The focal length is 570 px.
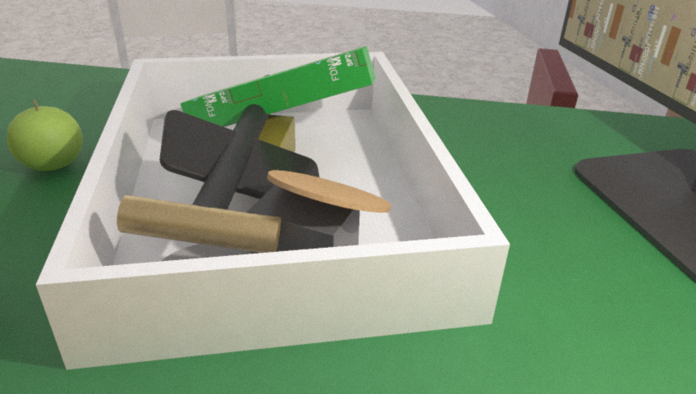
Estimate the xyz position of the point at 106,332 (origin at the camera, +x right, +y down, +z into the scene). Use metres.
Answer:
(-0.156, 0.087, 0.366)

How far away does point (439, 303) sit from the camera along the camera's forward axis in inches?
15.86

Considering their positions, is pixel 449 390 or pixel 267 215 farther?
pixel 267 215

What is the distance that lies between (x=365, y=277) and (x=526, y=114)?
0.461 m

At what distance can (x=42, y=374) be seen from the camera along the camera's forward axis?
0.374 meters

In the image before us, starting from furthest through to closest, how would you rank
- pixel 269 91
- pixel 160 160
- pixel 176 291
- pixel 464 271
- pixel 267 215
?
pixel 269 91
pixel 160 160
pixel 267 215
pixel 464 271
pixel 176 291

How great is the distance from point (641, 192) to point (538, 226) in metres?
0.125

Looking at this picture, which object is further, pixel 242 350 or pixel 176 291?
pixel 242 350

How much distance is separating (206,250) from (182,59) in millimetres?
295

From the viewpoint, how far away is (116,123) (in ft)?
1.715

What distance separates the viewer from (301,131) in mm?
679

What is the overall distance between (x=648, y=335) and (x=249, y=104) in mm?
411

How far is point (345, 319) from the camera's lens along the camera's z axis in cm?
39.6

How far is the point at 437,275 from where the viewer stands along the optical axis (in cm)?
38.8

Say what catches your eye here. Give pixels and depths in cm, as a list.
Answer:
- box (286,88): 56.8 cm
- coaster (328,191): 41.1 cm
- hammer (209,203): 40.8 cm

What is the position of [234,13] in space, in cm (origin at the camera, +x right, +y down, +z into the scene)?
(-40.0, -64.5, 199.1)

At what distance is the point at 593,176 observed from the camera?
23.34 inches

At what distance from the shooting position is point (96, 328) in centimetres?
36.3
